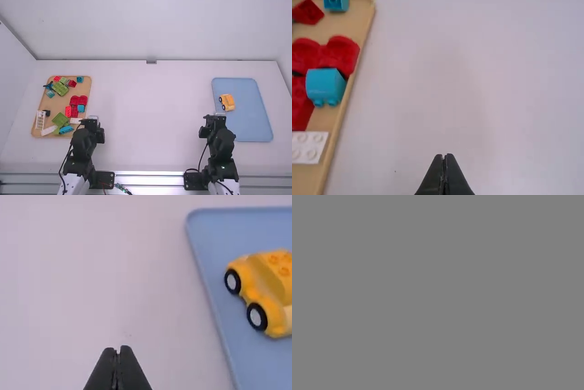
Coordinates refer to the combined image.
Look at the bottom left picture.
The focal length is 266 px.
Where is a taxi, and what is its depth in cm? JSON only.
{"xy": [281, 289], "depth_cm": 25.0}
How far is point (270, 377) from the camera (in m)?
0.242
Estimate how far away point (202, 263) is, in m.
0.340
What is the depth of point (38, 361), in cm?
26.2
